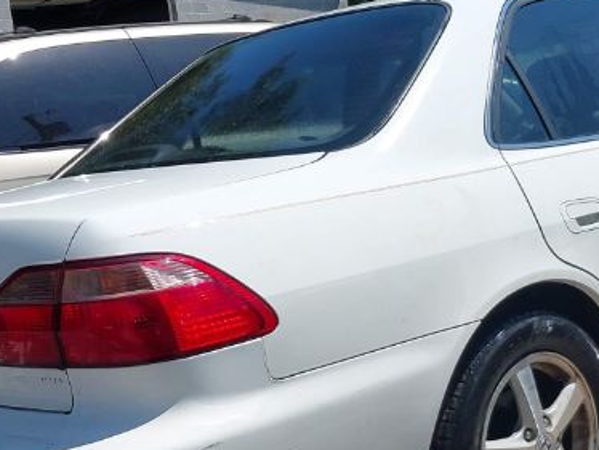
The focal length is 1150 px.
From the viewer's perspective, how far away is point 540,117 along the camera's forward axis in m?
3.40

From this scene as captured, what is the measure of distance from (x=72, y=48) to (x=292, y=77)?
2651 mm

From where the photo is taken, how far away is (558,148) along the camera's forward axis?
3340mm

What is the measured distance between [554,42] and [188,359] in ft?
5.90

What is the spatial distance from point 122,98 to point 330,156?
128 inches

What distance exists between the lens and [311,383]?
8.46 ft

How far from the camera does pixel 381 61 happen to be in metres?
3.35

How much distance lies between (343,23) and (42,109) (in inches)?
93.3

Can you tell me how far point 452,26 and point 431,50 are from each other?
0.44ft

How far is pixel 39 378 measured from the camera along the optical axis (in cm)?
263

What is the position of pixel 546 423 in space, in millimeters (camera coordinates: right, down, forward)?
(681, 547, 3094)

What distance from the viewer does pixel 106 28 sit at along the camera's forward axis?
623 centimetres

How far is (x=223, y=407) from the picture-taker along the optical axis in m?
2.47

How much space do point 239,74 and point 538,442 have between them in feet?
5.14

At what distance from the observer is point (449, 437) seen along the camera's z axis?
2824 millimetres

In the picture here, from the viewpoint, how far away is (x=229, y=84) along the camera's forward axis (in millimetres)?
3795

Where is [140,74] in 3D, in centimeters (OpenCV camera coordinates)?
(-82, -78, 610)

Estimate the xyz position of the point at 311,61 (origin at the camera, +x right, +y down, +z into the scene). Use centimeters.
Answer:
(4, -50, 359)
